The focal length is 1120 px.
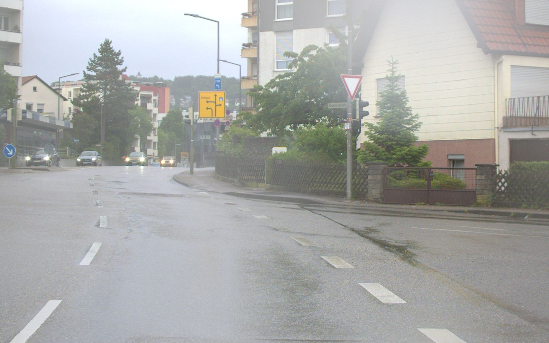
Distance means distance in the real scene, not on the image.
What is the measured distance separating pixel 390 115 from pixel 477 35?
5264mm

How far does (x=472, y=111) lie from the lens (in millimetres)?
33876

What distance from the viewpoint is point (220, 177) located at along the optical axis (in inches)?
1773

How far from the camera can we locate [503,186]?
1129 inches

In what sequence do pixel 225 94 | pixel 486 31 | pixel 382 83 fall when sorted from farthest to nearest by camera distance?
pixel 225 94
pixel 382 83
pixel 486 31

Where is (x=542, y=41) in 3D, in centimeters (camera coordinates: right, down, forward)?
(796, -382, 3321)

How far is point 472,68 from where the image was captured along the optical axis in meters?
33.9

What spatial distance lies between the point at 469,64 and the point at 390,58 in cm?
445

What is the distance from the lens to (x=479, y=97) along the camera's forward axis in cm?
3358

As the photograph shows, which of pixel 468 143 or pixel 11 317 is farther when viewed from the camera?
pixel 468 143

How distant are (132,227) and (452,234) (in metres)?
5.60

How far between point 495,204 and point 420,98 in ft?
27.1

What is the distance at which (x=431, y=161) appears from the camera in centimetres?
3189

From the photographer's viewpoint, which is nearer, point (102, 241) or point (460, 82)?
point (102, 241)

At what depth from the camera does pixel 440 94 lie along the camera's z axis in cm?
3525

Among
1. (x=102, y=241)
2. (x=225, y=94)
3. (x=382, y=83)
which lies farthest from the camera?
(x=225, y=94)

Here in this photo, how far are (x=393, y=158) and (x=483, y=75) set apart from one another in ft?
13.1

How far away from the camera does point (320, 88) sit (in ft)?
138

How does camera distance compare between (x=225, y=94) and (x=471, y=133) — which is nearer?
(x=471, y=133)

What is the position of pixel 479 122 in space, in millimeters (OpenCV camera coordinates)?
(6146, -1450, 33603)

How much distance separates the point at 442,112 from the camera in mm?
35226

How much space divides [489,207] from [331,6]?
120ft

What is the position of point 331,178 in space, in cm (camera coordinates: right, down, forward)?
(169, 20, 3323)
